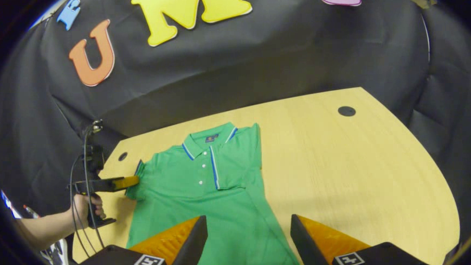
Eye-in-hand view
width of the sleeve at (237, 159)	12.6 cm
